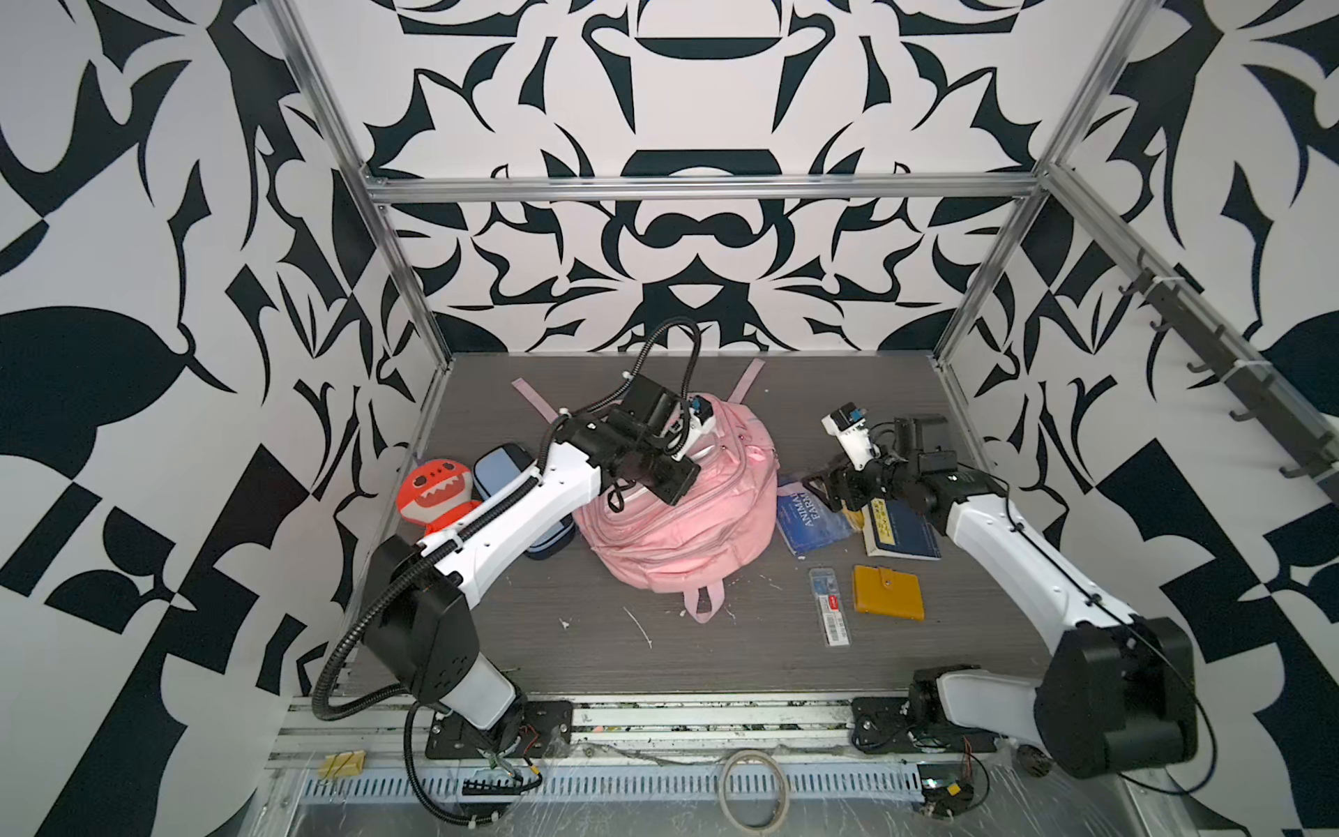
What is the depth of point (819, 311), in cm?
120.4
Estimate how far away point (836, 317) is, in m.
1.22
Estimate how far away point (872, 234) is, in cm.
104.7
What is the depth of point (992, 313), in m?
1.11
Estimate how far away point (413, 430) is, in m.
1.18
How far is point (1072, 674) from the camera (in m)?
0.42
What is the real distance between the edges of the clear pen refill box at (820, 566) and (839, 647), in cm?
12.7
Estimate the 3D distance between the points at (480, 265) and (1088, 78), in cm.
110.7
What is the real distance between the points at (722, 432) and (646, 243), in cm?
42.3
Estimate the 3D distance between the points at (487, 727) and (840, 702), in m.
0.50
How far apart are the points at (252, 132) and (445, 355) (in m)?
0.61
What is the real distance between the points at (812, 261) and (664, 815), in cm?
99.2
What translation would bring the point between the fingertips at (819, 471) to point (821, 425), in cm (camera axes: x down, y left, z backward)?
-7.6, 1.6, 6.9
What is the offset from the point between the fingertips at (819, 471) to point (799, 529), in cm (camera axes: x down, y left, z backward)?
11.4, 1.1, -8.5
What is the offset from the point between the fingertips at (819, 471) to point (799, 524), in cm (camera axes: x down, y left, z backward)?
10.8, 0.9, -9.4
